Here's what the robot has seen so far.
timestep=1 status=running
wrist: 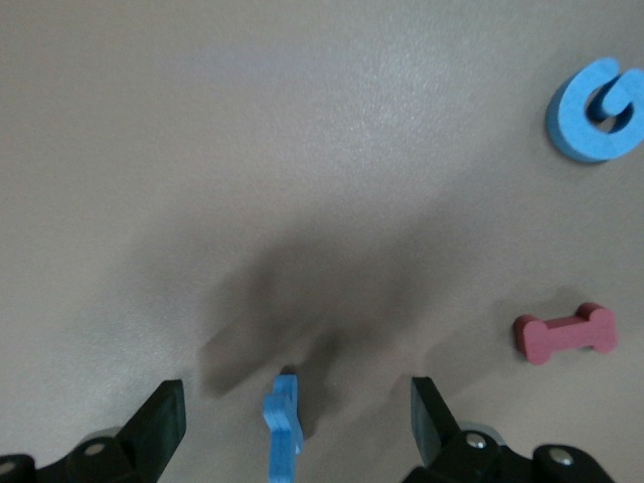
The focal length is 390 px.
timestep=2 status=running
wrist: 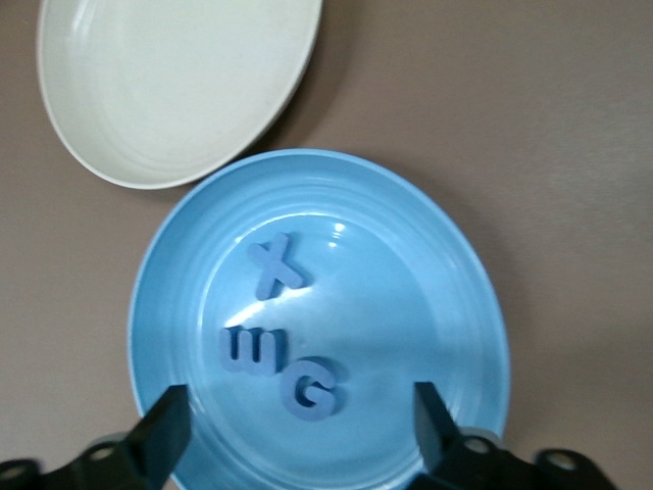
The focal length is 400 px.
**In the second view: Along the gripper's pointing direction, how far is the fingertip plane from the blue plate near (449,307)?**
It's 17mm.

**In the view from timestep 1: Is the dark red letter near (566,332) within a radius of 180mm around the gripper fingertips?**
yes

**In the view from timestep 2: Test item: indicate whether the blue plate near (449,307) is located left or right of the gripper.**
Looks like right.

